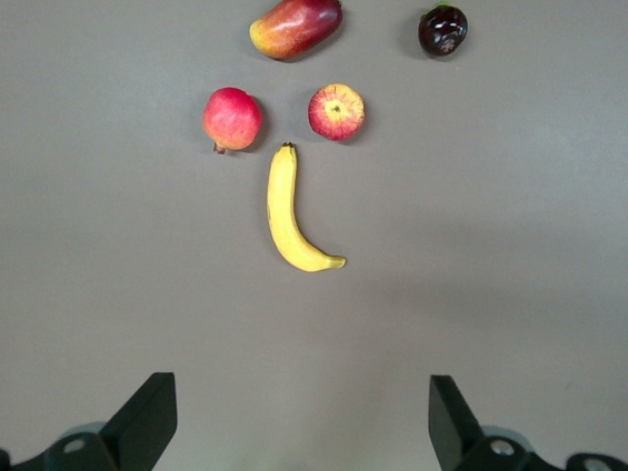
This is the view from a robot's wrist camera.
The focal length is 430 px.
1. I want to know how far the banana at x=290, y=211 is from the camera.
60.4 cm
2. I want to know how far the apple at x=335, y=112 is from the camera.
54.1 cm
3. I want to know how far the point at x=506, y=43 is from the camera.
56.6 cm
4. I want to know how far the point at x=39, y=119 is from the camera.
64.1 cm
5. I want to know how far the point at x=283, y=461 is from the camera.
71.3 cm
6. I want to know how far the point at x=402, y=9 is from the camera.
57.1 cm
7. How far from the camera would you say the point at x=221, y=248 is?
65.4 cm
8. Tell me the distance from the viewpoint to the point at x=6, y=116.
64.4 cm
